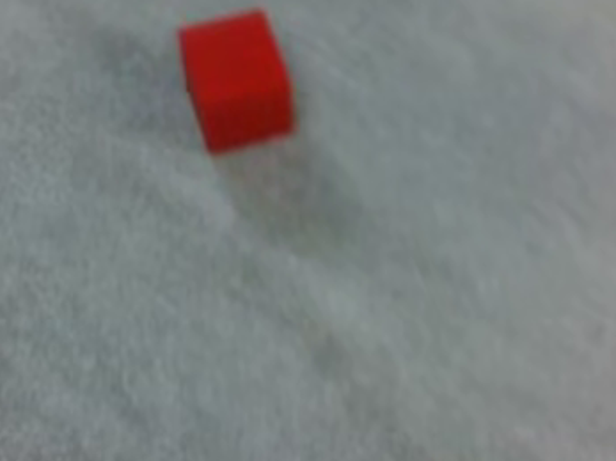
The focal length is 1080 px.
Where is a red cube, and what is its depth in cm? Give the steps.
Location: (238, 82)
Edges: (219, 19), (255, 140)
Size in pixels = √((255 − 219)² + (140 − 19)²) = 126 px
Actual size ≈ 5.3 cm
Distance from the camera = focal length × actual size ÷ size in pixels = 1080 × 5.3 ÷ 126 = 45.4 cm
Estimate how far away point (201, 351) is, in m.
0.45
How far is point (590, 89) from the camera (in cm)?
49.7
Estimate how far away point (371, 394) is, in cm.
43.9
